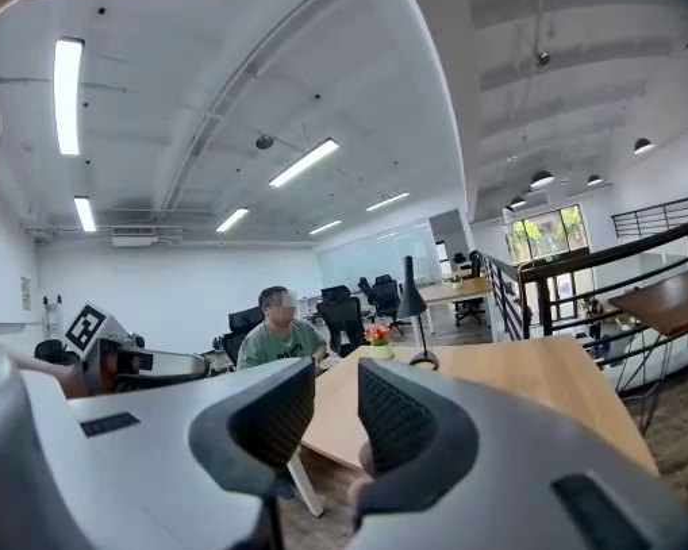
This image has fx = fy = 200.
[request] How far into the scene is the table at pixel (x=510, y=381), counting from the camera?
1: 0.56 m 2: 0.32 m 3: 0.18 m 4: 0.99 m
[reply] 1
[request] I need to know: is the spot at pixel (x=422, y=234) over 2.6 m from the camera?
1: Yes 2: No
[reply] 1
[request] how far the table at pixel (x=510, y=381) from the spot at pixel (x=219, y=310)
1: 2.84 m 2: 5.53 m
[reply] 2
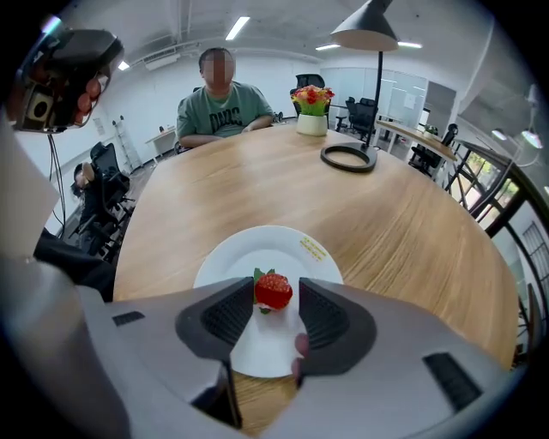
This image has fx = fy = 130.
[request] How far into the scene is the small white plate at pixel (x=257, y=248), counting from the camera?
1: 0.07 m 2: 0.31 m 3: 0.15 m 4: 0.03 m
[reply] 3
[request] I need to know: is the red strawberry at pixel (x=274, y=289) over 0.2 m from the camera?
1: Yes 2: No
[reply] 2
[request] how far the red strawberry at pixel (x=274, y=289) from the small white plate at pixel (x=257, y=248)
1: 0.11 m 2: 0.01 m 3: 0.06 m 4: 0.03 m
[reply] 3
